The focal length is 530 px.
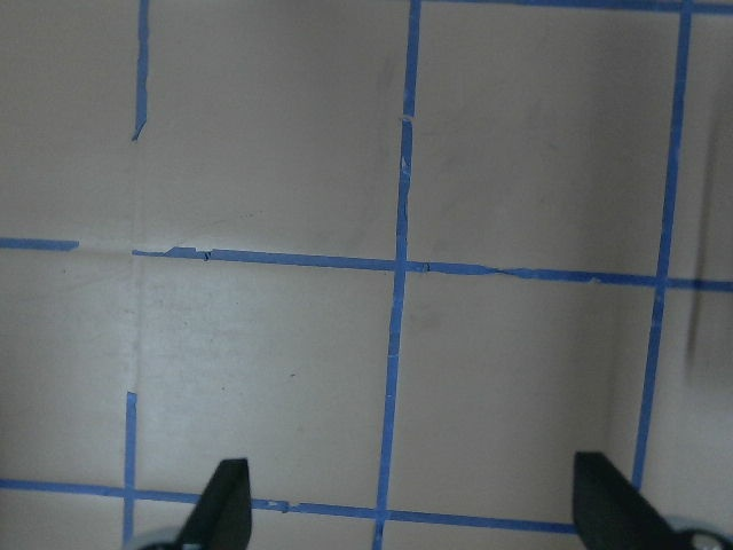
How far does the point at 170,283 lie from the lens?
1.643 ft

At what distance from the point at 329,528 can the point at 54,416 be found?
28.8 centimetres

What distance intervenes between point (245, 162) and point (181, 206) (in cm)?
7.3

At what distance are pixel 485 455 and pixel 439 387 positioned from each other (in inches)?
3.08

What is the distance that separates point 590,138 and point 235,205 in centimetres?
32.7

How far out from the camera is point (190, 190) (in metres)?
0.493

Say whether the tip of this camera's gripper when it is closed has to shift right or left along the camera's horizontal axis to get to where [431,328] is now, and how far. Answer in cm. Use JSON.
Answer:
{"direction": "right", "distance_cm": 4.6}

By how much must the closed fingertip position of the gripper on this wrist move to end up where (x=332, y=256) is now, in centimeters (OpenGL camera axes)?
(-4.5, 7.5, -33.3)

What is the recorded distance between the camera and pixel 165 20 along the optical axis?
48.0 centimetres

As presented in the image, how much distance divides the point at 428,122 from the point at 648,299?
25.8 cm

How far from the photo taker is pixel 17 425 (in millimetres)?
517

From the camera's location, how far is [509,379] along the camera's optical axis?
0.497m

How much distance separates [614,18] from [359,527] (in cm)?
52.3

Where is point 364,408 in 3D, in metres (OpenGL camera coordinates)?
(-0.004, -0.126, -0.504)

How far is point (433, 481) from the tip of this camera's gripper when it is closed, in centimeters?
37.8

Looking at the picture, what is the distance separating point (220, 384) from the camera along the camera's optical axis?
0.507 metres

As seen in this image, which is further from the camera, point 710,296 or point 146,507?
point 146,507

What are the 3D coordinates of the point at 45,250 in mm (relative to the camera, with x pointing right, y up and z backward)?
(-306, 23, -502)

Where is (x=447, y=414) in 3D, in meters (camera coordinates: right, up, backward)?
(0.074, -0.131, -0.502)

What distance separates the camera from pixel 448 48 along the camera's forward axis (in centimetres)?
47.4

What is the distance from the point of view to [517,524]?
50.8cm

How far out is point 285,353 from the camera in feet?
1.649

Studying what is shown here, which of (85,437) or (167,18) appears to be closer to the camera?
(167,18)

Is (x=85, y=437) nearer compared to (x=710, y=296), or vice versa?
(x=710, y=296)

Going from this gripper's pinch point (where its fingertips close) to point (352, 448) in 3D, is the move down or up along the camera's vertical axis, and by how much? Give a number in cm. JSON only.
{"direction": "down", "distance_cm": 10.8}
